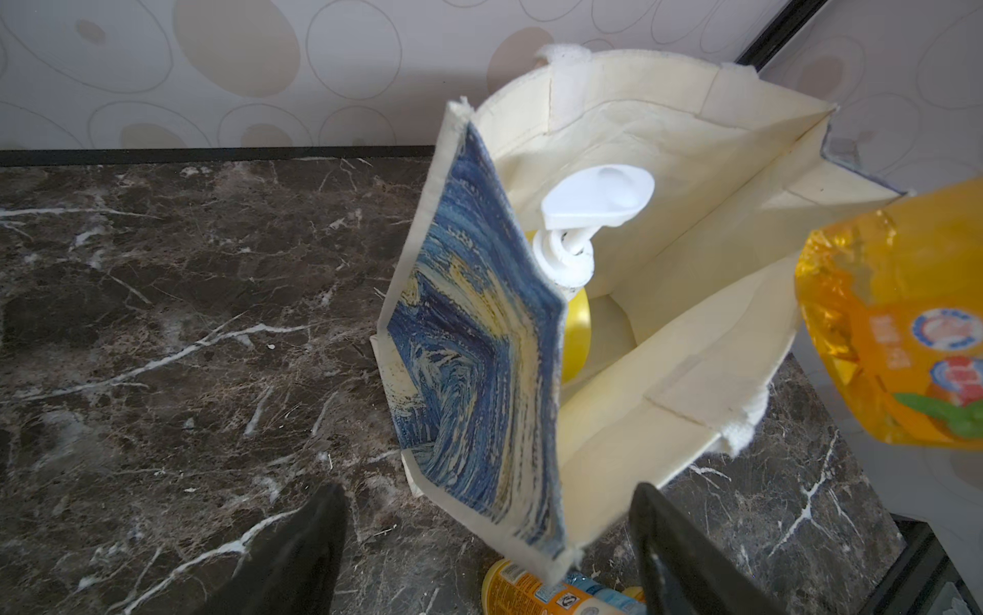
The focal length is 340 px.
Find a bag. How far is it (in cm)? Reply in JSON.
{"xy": [739, 208], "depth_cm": 29.4}
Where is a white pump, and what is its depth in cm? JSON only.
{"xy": [602, 195], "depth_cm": 13.0}
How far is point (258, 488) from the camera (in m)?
0.290
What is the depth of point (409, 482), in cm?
32.3
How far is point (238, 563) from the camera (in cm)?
26.8
